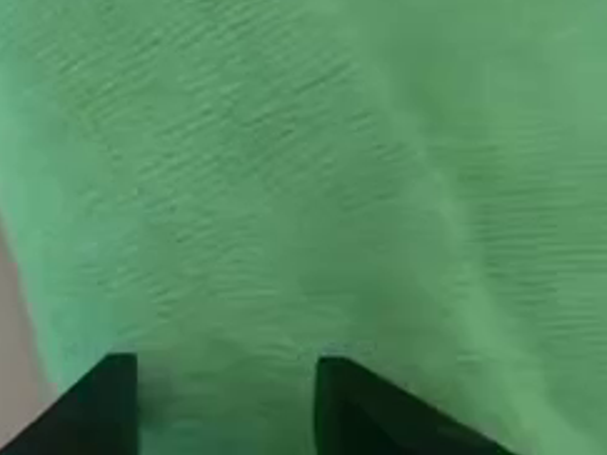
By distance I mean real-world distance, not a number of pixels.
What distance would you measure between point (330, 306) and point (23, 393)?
49 millimetres

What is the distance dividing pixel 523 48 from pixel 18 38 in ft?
0.275

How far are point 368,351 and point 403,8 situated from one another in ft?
0.197

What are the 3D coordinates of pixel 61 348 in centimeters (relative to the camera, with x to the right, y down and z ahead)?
(-3.6, 1.8, 11.5)

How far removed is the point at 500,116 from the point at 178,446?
76 millimetres

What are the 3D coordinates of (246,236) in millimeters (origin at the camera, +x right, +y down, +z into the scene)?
(-9, 1, 119)

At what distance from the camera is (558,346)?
13.6cm

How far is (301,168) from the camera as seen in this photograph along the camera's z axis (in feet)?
0.400

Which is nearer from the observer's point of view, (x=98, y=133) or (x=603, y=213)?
(x=98, y=133)

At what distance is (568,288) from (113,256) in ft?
0.236

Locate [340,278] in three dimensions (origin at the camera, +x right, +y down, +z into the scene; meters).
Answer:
(0.005, 0.008, 0.121)

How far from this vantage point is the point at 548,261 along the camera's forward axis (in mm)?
138

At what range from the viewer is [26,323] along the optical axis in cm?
12.3

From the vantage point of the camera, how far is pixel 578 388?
0.444 feet

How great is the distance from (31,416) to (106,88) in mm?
51

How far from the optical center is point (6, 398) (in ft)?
0.393

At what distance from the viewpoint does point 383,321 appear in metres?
0.121

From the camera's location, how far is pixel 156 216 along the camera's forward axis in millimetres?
117

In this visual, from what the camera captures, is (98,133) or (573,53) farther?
(573,53)

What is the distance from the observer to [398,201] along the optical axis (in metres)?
0.125
